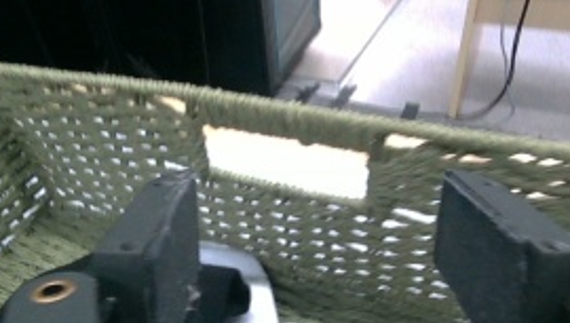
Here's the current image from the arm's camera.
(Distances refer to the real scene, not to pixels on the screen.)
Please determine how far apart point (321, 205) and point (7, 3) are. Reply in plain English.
Straight line: 114.7 centimeters.
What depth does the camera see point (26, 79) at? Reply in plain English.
Its depth is about 24.1 centimeters.
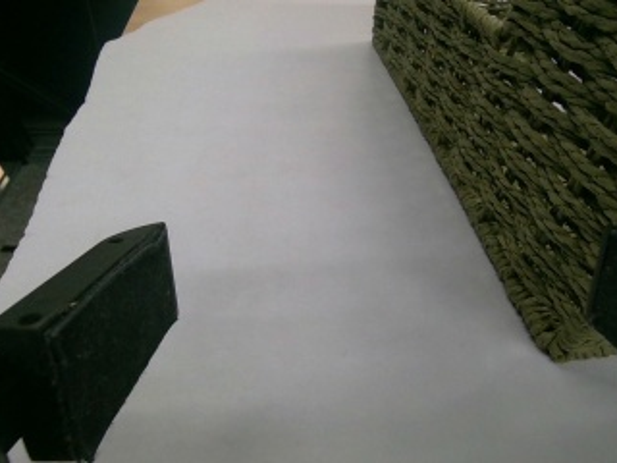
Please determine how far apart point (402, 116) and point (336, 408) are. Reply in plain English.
Straight line: 17.6 centimeters.
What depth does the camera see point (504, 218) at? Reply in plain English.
Its depth is about 15.3 centimeters.
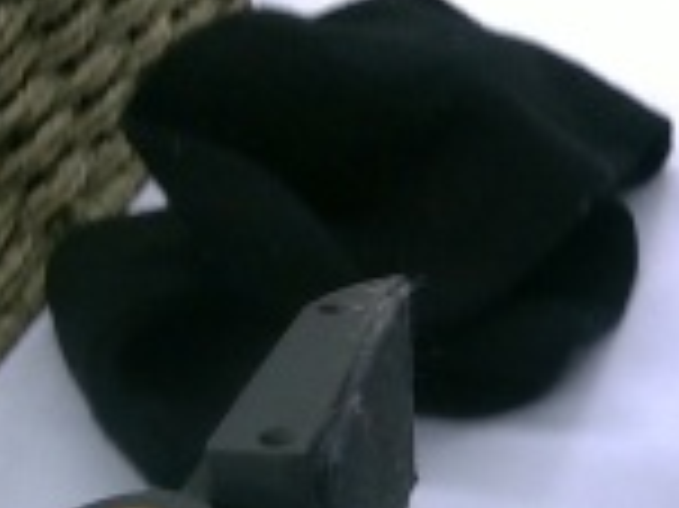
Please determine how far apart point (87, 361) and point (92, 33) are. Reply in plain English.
Straight line: 8.9 centimeters.
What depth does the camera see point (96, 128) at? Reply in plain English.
Its depth is about 26.7 centimeters.
